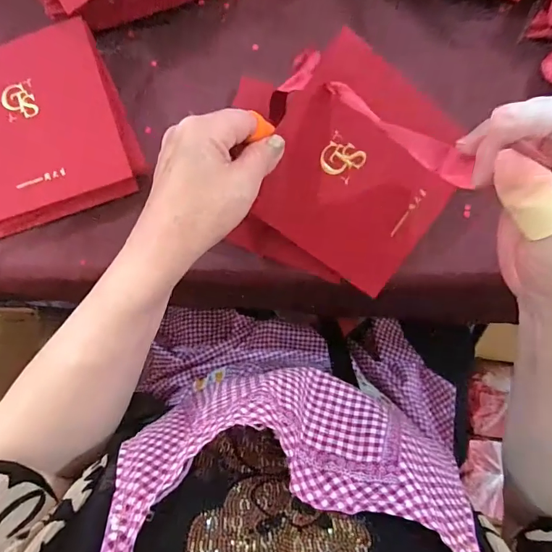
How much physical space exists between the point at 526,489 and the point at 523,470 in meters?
0.015

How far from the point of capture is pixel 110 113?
0.345 meters

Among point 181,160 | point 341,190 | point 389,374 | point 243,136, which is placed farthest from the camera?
point 389,374

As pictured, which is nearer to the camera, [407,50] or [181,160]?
[181,160]

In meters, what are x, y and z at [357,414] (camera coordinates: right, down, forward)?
(0.053, 0.091, 0.280)

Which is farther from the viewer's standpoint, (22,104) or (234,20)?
(234,20)

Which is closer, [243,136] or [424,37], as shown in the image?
[243,136]

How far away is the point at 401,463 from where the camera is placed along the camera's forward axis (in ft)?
0.793

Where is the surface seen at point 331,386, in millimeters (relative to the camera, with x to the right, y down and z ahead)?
(39, 78, 299)

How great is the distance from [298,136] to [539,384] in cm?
23.2

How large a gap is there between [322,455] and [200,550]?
0.292 ft

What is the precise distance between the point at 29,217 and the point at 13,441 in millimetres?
178

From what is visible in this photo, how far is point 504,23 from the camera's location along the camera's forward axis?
1.191 ft

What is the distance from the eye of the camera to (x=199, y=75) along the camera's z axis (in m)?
0.381

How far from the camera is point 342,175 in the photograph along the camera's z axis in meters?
0.313

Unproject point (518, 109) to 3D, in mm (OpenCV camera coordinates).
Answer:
(111, -76, 193)

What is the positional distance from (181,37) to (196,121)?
7.48 inches

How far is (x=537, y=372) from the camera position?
275mm

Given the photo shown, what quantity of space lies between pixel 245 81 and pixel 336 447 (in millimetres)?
304

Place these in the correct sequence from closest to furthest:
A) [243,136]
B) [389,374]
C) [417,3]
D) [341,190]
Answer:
1. [243,136]
2. [341,190]
3. [417,3]
4. [389,374]

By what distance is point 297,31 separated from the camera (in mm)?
382

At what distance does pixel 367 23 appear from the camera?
377mm

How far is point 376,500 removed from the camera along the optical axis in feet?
0.732
